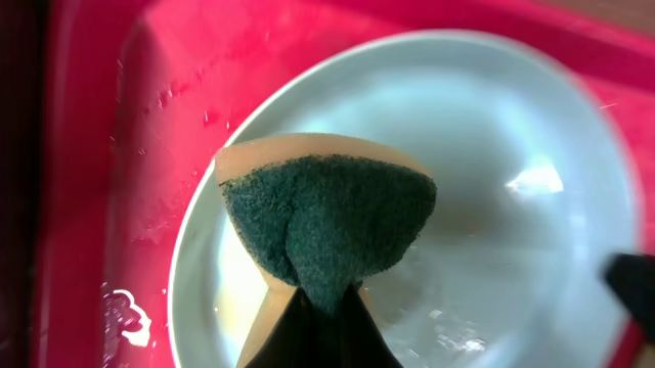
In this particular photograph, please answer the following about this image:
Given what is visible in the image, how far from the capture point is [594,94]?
0.14m

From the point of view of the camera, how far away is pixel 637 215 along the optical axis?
0.16 metres

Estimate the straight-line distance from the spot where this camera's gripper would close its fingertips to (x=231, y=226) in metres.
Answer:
0.05

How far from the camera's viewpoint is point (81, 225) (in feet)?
0.36

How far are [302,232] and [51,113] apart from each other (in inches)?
3.31

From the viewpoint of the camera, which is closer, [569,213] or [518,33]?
[518,33]

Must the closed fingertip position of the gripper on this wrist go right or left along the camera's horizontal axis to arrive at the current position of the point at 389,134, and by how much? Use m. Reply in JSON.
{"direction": "right", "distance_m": 0.025}

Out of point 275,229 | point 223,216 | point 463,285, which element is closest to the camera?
point 275,229

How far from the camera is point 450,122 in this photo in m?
0.13

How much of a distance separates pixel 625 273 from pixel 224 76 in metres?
0.18

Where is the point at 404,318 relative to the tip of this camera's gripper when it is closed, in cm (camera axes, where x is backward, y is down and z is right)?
(-5.1, 2.5, 3.5)

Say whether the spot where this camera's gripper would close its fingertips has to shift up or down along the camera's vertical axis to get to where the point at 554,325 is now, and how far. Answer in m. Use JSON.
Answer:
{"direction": "down", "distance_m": 0.035}

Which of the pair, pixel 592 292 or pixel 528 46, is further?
pixel 592 292

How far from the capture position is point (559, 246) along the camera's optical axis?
0.15m

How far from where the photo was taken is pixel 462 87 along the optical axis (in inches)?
5.19

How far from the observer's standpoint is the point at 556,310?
0.524 feet

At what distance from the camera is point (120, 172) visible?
0.378 ft

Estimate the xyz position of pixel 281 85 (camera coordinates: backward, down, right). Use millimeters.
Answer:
(-121, -36, -17)

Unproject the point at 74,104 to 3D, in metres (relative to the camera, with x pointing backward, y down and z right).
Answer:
(-0.101, -0.025, -0.078)

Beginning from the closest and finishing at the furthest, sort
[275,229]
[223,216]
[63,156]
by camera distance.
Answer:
[275,229], [63,156], [223,216]

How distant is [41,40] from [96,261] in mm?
72

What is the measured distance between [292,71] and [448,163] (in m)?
0.07

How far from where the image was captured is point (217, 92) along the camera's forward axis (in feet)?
0.38

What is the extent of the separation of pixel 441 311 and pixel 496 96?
0.314 ft

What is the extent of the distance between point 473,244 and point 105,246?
14.7 cm

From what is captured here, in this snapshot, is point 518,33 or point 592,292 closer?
point 518,33

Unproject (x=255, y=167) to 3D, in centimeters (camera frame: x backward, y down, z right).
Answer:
(-8.0, -0.4, -1.8)
